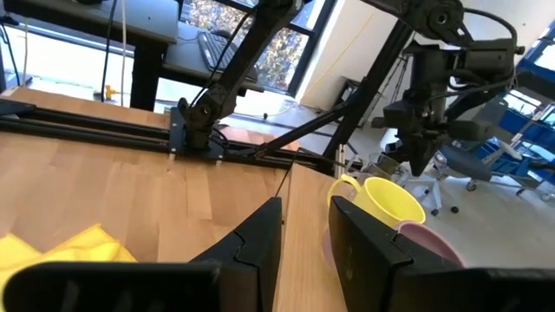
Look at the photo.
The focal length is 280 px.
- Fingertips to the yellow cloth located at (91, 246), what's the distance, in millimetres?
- 407 mm
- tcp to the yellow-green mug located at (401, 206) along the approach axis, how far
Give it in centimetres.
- 24.7 cm
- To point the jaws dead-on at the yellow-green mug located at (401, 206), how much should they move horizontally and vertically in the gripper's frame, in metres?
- right 0.158 m, then down 0.140 m
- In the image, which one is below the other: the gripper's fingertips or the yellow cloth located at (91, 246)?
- the yellow cloth located at (91, 246)
